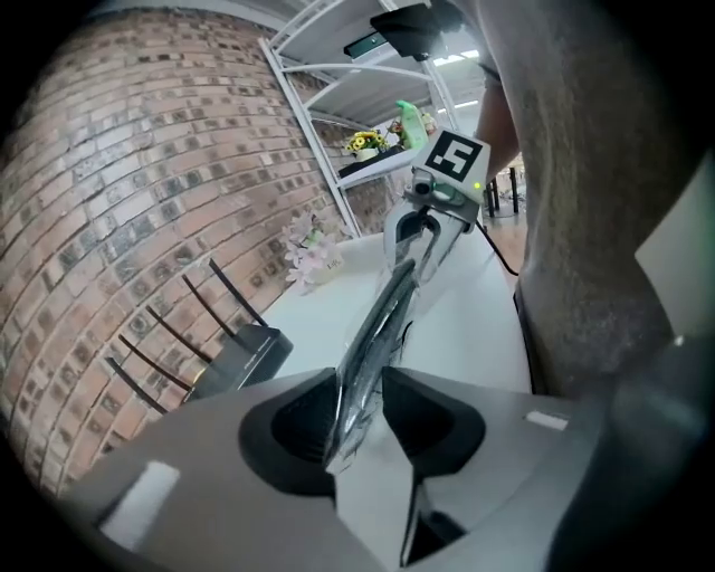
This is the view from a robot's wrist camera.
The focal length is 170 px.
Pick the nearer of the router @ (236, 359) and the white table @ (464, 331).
Looks like the white table.

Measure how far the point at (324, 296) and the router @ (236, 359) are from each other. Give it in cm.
roughly 24.4 centimetres

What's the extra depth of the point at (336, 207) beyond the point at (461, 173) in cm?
Around 67.2 centimetres deeper.

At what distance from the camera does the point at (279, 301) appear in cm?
Roughly 51.5 centimetres from the viewpoint.

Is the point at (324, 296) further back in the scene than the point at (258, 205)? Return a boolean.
false

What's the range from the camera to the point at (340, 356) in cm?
Roughly 24.7 centimetres from the viewpoint.

